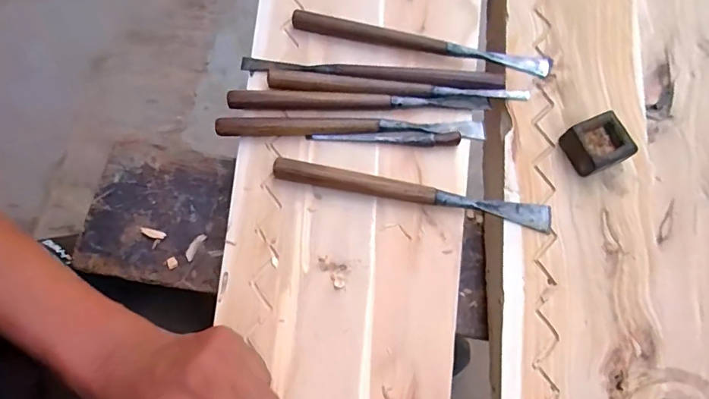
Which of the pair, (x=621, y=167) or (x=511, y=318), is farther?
(x=621, y=167)

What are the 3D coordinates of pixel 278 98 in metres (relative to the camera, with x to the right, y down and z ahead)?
(-0.073, -0.097, 0.432)

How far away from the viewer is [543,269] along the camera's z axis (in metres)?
0.395

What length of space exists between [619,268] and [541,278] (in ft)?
0.232

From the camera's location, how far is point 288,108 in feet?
1.428

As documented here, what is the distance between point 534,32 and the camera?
0.470 meters

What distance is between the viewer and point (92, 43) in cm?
125.1

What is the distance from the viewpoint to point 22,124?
3.762 feet

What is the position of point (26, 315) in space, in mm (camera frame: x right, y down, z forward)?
(-231, 82, 319)

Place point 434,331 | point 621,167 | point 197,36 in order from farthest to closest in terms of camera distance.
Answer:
point 197,36 → point 621,167 → point 434,331

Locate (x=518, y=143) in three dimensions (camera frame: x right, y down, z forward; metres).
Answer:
(0.157, -0.053, 0.431)

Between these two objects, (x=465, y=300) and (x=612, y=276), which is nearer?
(x=612, y=276)

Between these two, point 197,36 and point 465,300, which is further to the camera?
point 197,36

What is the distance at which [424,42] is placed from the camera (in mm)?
456

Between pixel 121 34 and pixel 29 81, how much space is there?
0.267m

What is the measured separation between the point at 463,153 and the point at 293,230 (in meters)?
0.178

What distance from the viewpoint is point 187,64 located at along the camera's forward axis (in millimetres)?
1142

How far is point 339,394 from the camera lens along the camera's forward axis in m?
0.362

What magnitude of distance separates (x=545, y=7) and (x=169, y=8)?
1.081 metres

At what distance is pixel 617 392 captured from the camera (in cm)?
36.7

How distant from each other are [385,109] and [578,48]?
0.216 metres

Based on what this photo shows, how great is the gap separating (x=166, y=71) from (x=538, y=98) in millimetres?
994

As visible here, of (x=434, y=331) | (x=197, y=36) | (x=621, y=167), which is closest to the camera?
(x=434, y=331)
